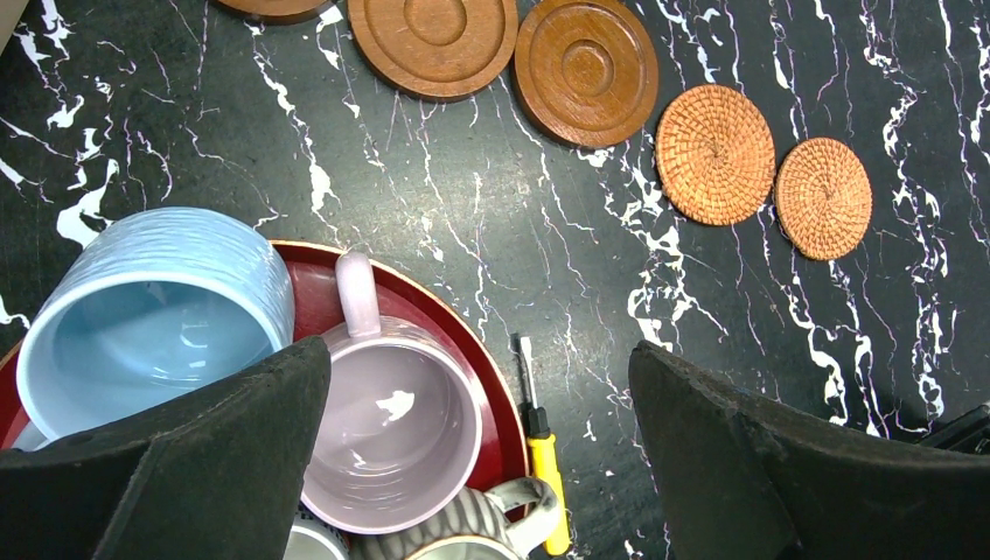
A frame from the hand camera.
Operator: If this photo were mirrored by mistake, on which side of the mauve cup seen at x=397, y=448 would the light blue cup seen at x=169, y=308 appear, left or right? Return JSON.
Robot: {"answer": "right"}
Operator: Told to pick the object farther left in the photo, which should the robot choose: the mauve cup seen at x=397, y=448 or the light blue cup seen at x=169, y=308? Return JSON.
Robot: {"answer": "the light blue cup"}
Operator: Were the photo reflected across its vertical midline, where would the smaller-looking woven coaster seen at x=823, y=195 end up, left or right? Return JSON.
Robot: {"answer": "left"}
